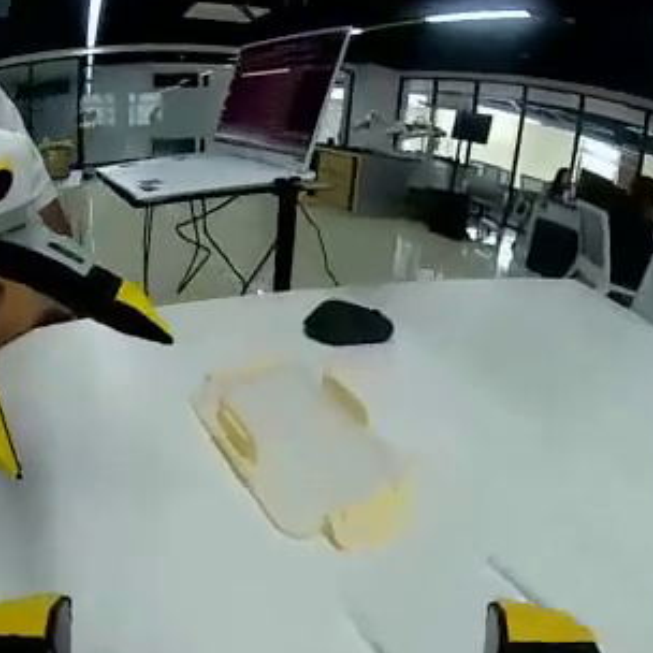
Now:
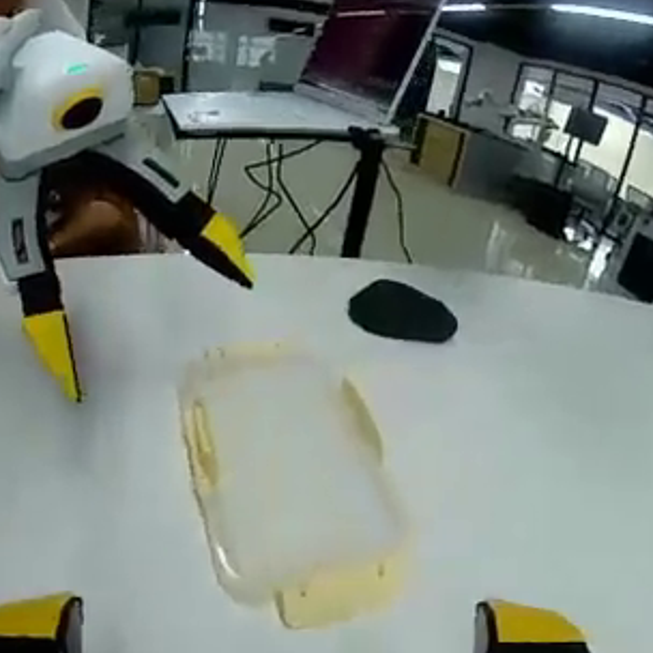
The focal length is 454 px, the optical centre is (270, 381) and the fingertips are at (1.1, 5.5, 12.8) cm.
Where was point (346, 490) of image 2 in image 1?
[350, 450]
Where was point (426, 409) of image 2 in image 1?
[391, 388]
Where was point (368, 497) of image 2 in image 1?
[367, 452]
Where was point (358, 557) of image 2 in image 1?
[373, 492]
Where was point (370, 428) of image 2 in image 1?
[356, 405]
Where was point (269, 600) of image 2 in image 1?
[318, 533]
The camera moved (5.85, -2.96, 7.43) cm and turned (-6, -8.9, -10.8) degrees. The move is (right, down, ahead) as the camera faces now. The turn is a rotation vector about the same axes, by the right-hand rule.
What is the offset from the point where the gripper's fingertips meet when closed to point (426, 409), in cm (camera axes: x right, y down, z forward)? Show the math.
Same point in image 1: (391, 388)
Lens distortion: too large to triangulate
Depth ≈ 32.2 cm
Right of the camera ≈ 11.5 cm
Down from the camera ≈ 2.1 cm
From the fingertips = (right, down, depth) - fingertips = (11.5, 2.1, 32.2) - (1.1, 5.5, 12.8) = (10.4, -3.4, 19.4) cm
Between the fingers? no
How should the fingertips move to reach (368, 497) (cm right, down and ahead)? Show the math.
Same point in image 1: (367, 452)
Lens distortion: small
Corrected for the turn = (367, 452) rotated by (6, 8.9, 10.8) degrees = (430, 430)
Disparity in y = 430 - 497 = -67 px
Pixels from centre = 430 - 381 = 49 px
Depth = (focal length × move down - pixels from centre × move ahead) / disparity = (454 × (-2.96) - 49 × 7.43) / (-67) = (-1343.84 - 364.07) / (-67) = -1707.91 / (-67) = 25.5 cm
Right of the camera ≈ 5.7 cm
Down from the camera ≈ 6.8 cm
From the fingertips = (right, down, depth) - fingertips = (5.7, 6.8, 25.5) - (1.1, 5.5, 12.8) = (4.6, 1.3, 12.7) cm
Between the fingers? no
